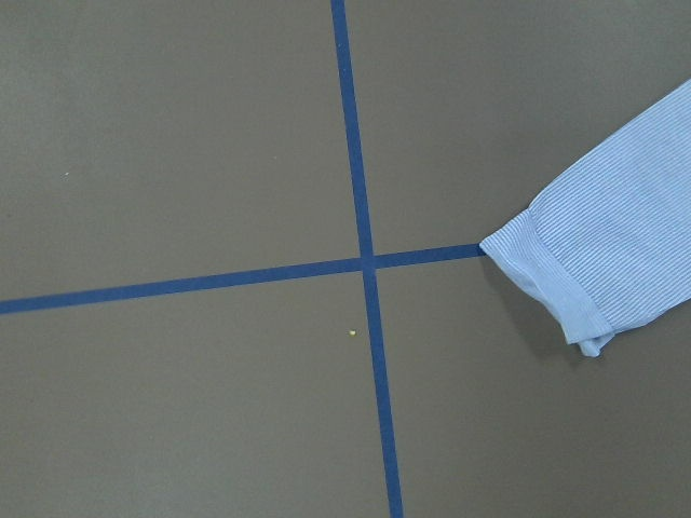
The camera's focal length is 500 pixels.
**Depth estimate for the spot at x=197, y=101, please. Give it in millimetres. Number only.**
379

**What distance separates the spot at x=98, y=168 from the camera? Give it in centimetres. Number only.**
38.0

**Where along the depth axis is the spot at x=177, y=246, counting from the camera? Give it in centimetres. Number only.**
37.7

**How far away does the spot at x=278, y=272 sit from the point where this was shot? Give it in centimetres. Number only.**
37.6

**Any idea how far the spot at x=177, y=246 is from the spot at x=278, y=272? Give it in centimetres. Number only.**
7.8

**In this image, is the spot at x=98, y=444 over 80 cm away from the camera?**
No

